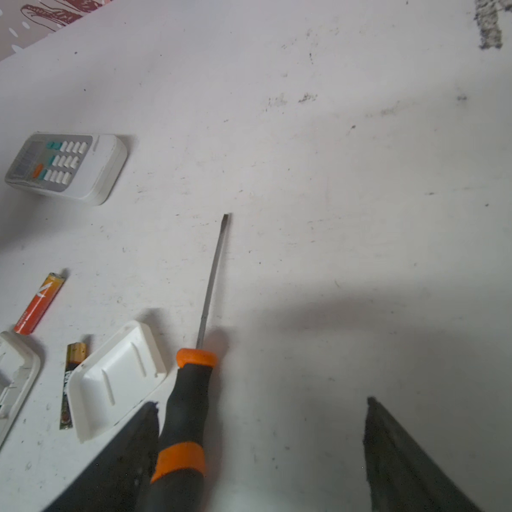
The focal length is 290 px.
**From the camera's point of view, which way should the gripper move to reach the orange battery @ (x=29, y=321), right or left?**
Left.

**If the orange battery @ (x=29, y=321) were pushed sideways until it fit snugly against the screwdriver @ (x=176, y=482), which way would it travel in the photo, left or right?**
Right.

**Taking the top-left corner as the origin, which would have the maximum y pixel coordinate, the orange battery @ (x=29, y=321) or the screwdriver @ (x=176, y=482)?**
The screwdriver.

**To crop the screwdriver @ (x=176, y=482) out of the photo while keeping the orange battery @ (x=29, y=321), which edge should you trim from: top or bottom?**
Bottom.

